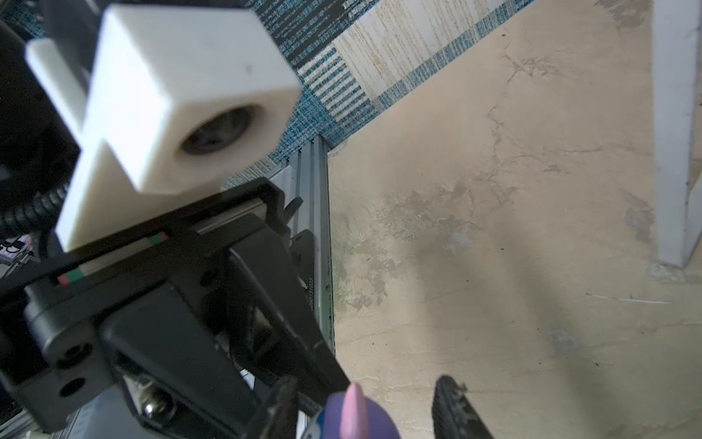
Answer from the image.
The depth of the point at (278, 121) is 7.7 cm.
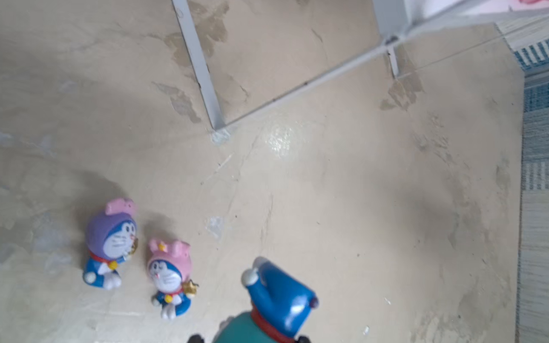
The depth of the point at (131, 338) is 18.5 cm.
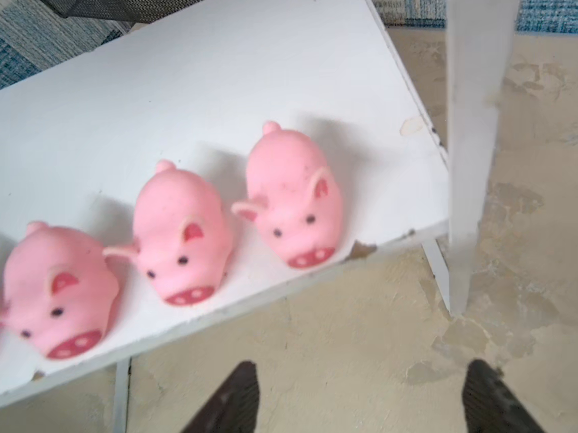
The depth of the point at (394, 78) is 14.4 cm.
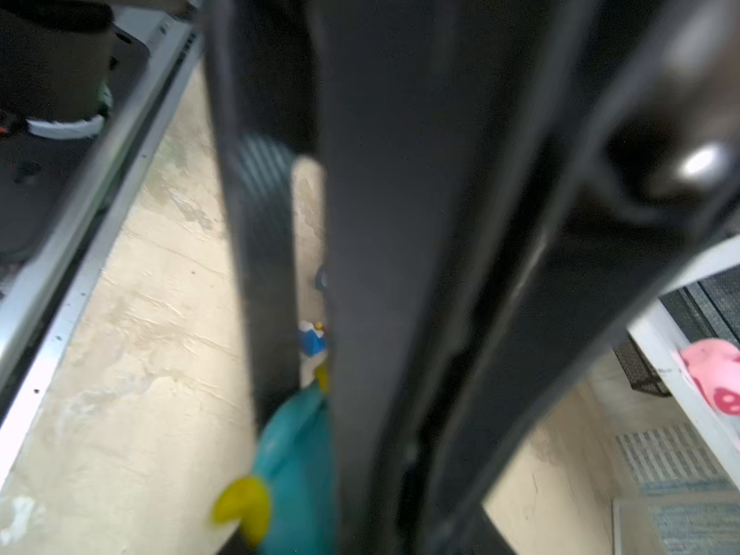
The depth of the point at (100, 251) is 17.1 cm.
